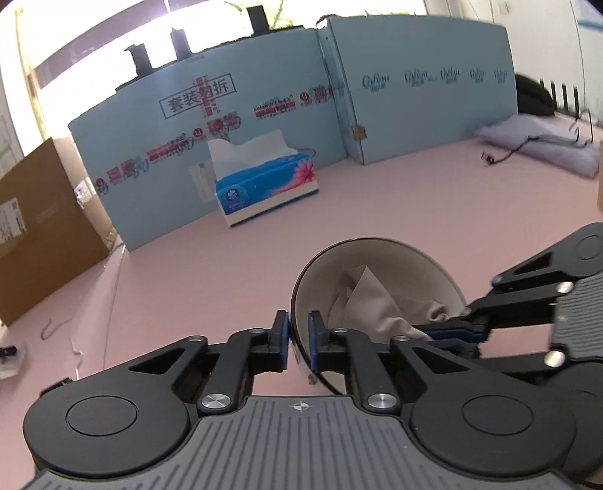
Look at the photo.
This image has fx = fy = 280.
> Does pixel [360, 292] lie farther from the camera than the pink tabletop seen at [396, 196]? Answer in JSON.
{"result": false}
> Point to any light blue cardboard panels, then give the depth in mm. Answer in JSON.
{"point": [414, 94], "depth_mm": 428}
